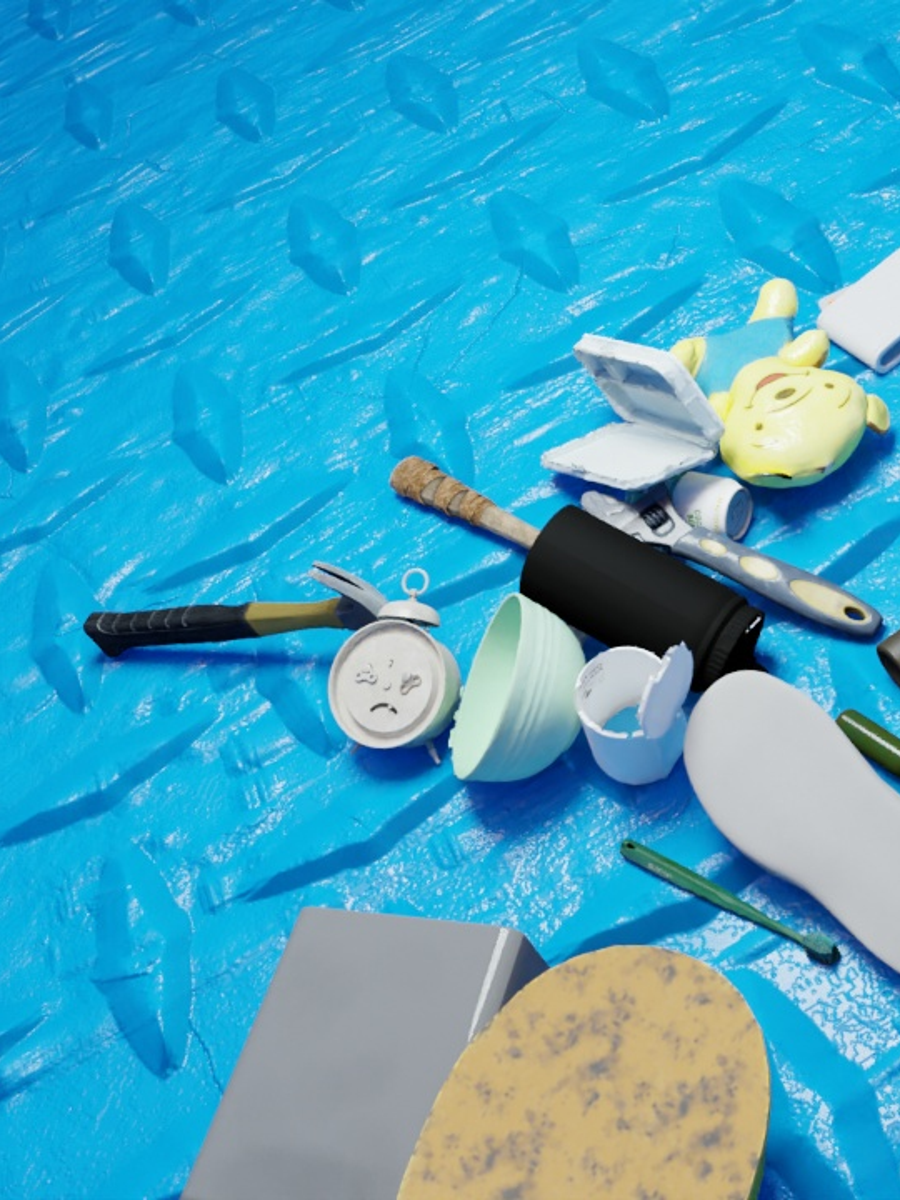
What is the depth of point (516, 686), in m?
1.147
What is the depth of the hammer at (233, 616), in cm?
135.5
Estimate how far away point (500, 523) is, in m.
1.337
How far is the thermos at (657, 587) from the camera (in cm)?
119.3
